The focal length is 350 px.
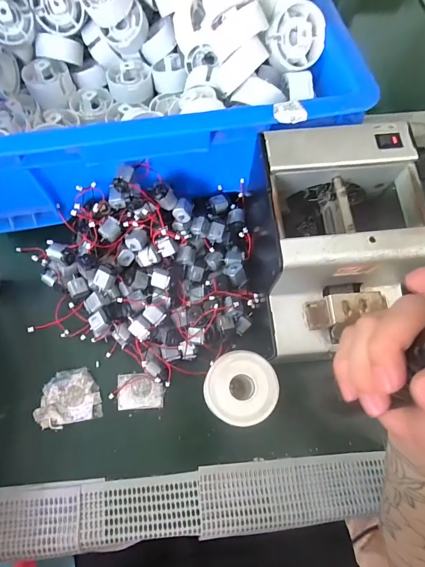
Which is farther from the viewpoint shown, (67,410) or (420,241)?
(67,410)

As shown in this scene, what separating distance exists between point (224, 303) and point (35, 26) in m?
0.381

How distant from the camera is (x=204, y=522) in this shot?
320mm

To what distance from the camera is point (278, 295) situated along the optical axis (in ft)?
1.032

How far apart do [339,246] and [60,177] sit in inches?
10.88

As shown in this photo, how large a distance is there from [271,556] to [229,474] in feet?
0.514

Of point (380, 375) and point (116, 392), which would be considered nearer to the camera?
point (380, 375)

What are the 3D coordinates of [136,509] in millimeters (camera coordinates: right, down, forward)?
(-73, 218, 323)

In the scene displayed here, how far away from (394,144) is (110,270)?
272 mm

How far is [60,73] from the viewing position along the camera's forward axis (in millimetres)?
438

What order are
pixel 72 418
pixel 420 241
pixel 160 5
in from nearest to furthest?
pixel 420 241
pixel 72 418
pixel 160 5

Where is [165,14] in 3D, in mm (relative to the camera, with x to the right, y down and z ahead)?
(-54, -307, 407)

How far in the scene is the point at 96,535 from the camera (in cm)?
31.2

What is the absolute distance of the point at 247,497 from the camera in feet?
1.075

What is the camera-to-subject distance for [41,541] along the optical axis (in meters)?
0.303

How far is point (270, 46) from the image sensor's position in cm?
34.5

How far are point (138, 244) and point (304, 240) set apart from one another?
0.168 meters

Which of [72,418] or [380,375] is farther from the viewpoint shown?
[72,418]

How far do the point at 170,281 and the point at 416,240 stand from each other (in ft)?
0.696

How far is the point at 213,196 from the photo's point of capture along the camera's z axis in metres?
0.402

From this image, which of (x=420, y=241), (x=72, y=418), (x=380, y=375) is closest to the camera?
(x=380, y=375)

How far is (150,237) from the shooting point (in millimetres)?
353

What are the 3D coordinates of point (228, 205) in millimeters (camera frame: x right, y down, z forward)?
(17, -88, 394)
